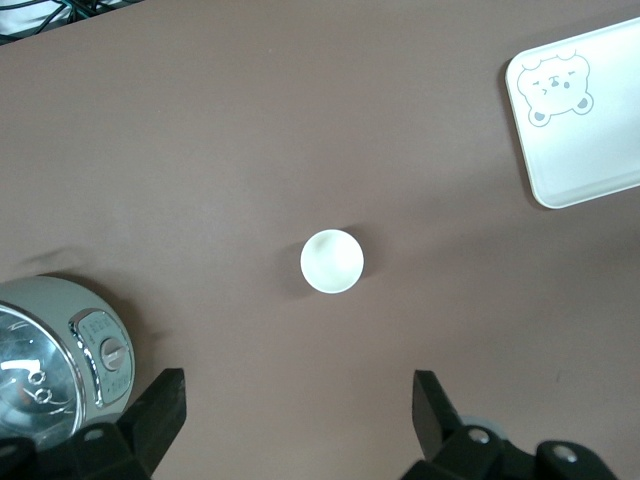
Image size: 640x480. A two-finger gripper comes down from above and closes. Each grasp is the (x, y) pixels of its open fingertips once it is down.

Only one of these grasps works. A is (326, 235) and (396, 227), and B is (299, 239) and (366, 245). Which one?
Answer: B

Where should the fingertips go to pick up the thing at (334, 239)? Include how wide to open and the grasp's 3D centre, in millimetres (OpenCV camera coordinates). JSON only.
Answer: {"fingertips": [[298, 264], [363, 250]], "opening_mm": 90, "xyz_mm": [10, 18, 525]}

